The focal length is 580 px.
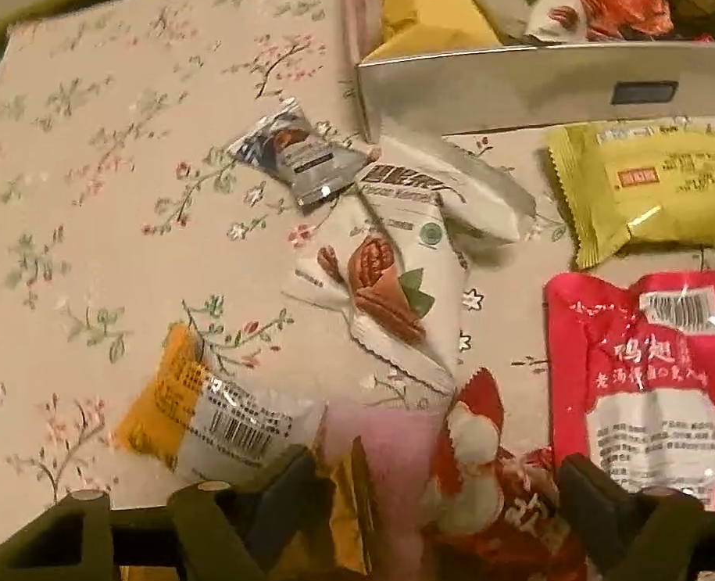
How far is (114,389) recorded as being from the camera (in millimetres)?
207

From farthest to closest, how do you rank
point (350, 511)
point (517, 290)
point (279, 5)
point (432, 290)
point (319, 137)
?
point (279, 5)
point (319, 137)
point (517, 290)
point (432, 290)
point (350, 511)

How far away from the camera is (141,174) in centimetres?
26.3

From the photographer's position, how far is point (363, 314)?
0.660ft

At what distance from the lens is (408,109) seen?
23.8 cm

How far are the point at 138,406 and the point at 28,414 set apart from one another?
0.194ft

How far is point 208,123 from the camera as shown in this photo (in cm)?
27.3

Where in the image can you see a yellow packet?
(658, 190)

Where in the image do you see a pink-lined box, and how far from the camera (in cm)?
(611, 92), 22.7 cm

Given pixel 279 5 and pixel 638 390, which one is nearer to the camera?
pixel 638 390

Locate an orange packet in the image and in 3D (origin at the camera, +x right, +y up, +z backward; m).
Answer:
(205, 410), at (-0.051, -0.039, -0.185)

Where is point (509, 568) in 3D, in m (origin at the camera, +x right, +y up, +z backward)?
(0.041, -0.077, -0.144)

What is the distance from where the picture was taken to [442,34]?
0.225 m

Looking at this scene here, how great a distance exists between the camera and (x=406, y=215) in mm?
182

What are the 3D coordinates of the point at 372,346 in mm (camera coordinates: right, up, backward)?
(5, -19, -200)

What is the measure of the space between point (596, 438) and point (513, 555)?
5.1cm

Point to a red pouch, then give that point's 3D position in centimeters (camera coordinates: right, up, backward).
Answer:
(650, 378), at (9.5, -2.8, -17.2)

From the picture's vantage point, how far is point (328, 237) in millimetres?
212

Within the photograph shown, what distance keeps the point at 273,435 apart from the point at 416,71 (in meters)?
0.147

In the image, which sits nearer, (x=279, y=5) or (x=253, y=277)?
(x=253, y=277)

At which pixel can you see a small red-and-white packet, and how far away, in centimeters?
(494, 496), 14.4 centimeters

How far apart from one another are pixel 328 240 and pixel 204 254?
5.7 cm
